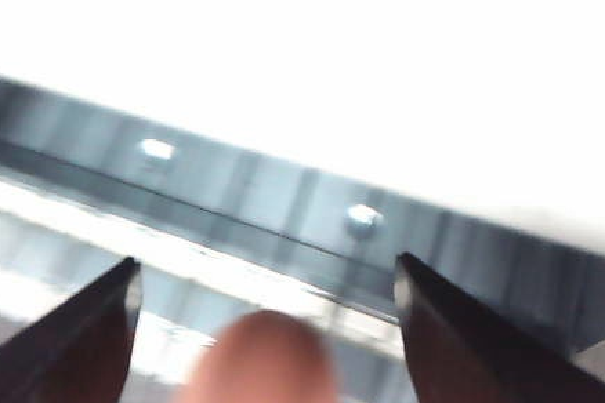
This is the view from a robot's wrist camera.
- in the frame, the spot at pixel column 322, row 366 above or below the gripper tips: below
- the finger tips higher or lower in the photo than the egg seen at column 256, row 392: higher
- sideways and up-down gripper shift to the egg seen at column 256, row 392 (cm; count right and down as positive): [-0.4, +4.9]
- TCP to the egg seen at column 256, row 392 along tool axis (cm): 2.0
